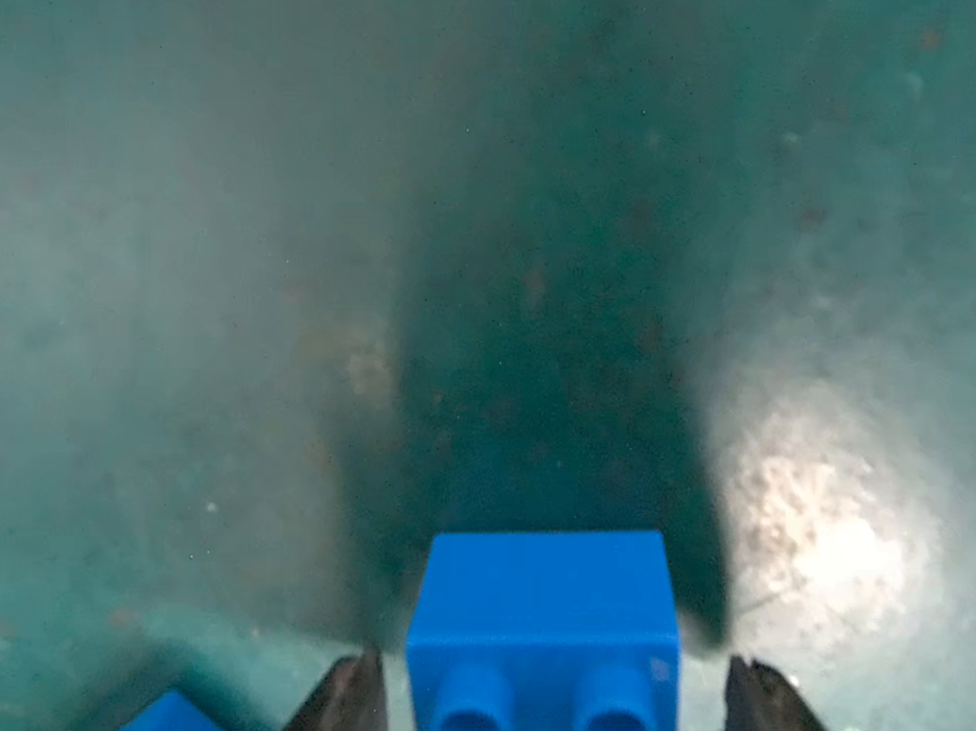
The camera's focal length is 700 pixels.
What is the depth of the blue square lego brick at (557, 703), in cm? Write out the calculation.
True span ~ 3.0 cm
Edge pixels: (413, 705), (676, 703)
Apparent span = sqrt((676 - 413)**2 + (705 - 703)**2) = 263 px
Depth = focal length * true span / apparent span = 700 * 3.0 / 263 = 8.0 cm
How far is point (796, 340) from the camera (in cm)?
8.5
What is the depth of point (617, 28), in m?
0.075
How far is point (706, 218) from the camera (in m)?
0.081
